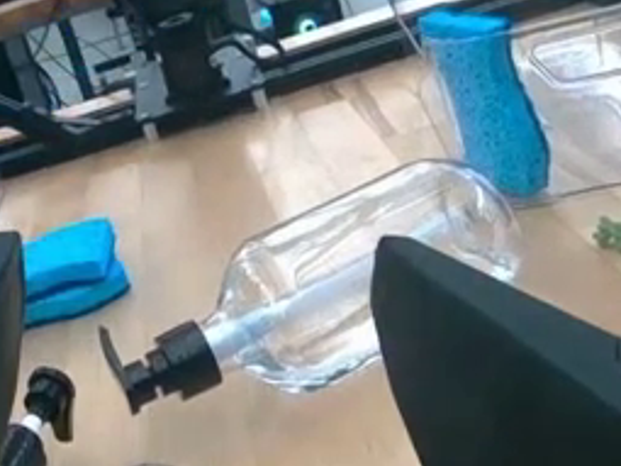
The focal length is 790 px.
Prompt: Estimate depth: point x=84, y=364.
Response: It's about 44.4 centimeters away.

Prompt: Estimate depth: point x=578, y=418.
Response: It's about 7.5 centimeters away.

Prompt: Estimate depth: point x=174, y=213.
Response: It's about 60.1 centimeters away.

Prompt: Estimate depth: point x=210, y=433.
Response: It's about 37.4 centimeters away.

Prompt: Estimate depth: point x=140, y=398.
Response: It's about 33.6 centimeters away.

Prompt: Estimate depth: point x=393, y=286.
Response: It's about 10.5 centimeters away.

